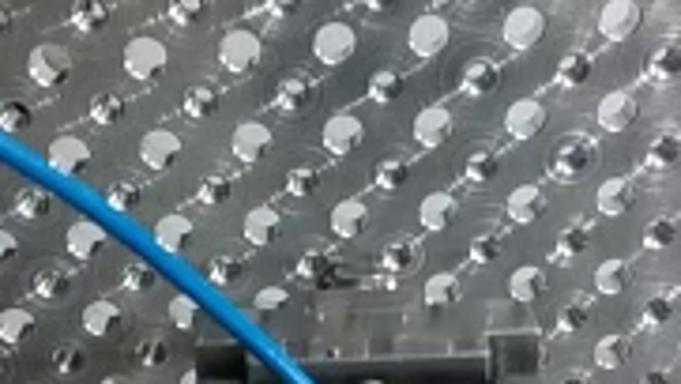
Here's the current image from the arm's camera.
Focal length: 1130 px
Find the depth of the spot at pixel (472, 163). Answer in a sentence. The spot at pixel (472, 163) is at a depth of 0.27 m.
the depth at the spot at pixel (460, 208)? Answer in a sentence. The spot at pixel (460, 208) has a depth from the camera of 0.28 m.
Given 0.6 m, is the spot at pixel (600, 242) nearer the camera than that? Write 1 for yes and 0 for no. 1
Estimate how far from the lens the spot at pixel (547, 84) is. Answer in a sentence. From where the picture was taken, the spot at pixel (547, 84) is about 0.26 m away.
what is distance of the spot at pixel (547, 148) to the camera
Answer in a sentence. The spot at pixel (547, 148) sits 0.27 m from the camera.
